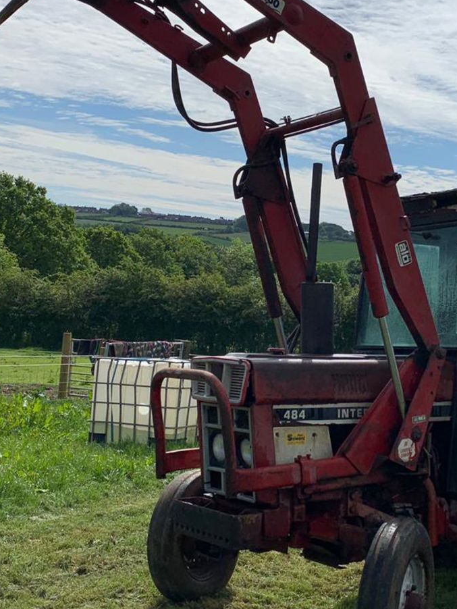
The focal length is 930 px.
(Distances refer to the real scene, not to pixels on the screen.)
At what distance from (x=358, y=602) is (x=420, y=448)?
114 cm

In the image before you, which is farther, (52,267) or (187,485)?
(52,267)

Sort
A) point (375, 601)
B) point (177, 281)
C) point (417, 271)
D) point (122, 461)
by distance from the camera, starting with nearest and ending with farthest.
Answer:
point (375, 601), point (417, 271), point (122, 461), point (177, 281)

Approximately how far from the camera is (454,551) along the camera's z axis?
6457 mm

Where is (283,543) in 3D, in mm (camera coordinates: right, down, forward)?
(297, 1277, 5002)

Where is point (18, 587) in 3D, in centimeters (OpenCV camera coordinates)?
(-134, 180, 608)

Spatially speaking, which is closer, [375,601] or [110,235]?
[375,601]

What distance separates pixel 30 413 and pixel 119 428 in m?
1.86

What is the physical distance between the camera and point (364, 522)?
5.07 metres

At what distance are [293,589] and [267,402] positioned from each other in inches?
73.1

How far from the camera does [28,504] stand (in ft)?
27.2

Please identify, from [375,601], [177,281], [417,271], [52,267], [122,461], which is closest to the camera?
[375,601]

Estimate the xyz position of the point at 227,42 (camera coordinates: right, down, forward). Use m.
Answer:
(-0.01, -1.46, 5.10)

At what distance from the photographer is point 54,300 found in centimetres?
4451

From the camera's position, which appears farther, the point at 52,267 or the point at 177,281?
the point at 52,267

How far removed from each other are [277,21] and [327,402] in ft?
6.76

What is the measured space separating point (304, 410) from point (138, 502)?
13.0 ft

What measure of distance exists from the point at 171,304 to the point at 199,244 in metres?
38.4

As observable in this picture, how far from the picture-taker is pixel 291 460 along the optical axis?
196 inches

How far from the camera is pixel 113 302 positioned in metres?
43.5

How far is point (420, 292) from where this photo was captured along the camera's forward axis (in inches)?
207

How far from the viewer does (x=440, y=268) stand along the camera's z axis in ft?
19.5

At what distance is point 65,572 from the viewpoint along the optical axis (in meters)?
6.40
